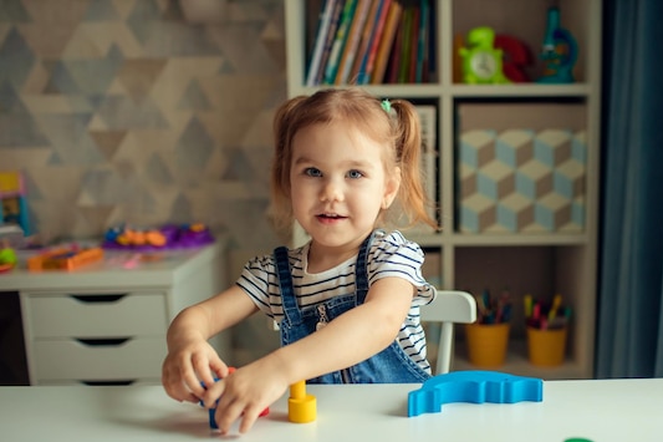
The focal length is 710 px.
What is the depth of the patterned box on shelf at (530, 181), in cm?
189.9
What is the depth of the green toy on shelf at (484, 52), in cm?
192.0
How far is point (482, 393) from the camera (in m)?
0.745
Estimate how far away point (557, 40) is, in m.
1.940
